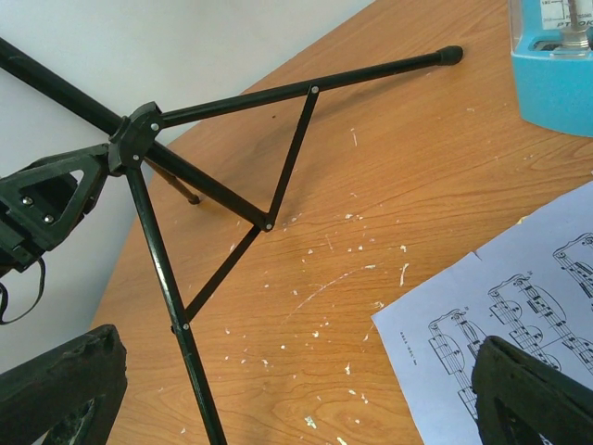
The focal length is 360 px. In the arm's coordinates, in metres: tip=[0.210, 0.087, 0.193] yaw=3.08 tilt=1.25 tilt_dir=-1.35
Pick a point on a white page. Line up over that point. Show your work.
White page: at (520, 264)
Spot straight below the gripper: (512, 428)
Offset right in the image ≈ 0.037 m
Offset up in the image ≈ 0.091 m
Image right, in the arm's axes = (cos(yaw), sin(yaw)) = (cos(3.08), sin(3.08)) = (-0.998, 0.062)
Image up, in the arm's axes = (-sin(yaw), cos(yaw)) = (-0.062, -0.998)
Move = offset right × image right + offset up × image up = 0.037 × (-0.998, 0.062) + 0.091 × (-0.062, -0.998) = (-0.043, -0.089) m
Target = tip + move = (0.210, 0.087) + (-0.043, -0.089) = (0.167, -0.002) m
Length of the move = √((-0.043)² + (-0.089)²) = 0.099 m
Lined up to begin with (within 0.02 m)? 0.099 ≥ 0.02, so no
